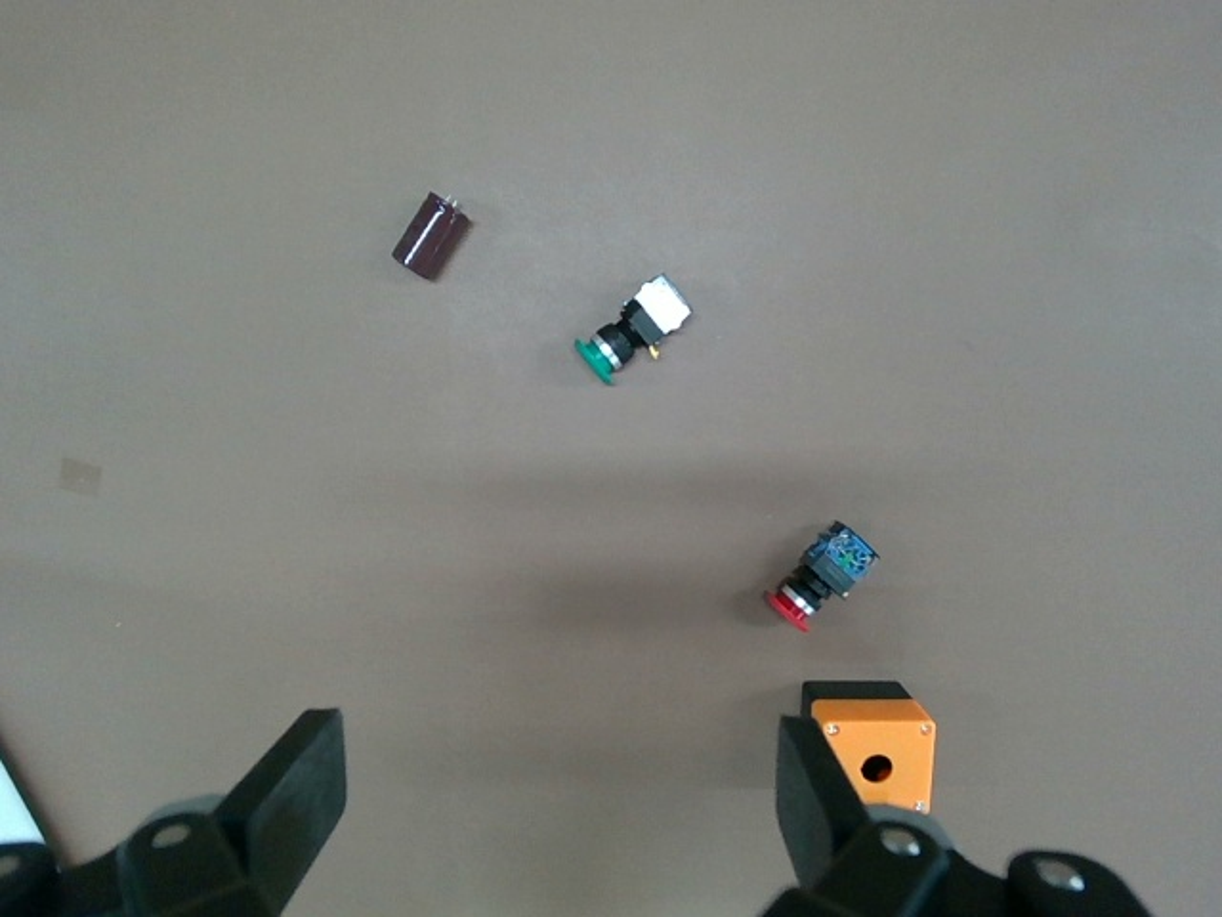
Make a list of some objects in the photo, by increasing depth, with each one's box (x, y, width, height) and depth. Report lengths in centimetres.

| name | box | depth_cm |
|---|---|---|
| dark cylindrical capacitor | [393, 193, 77, 88] | 49.1 |
| orange box | [810, 697, 126, 117] | 50.0 |

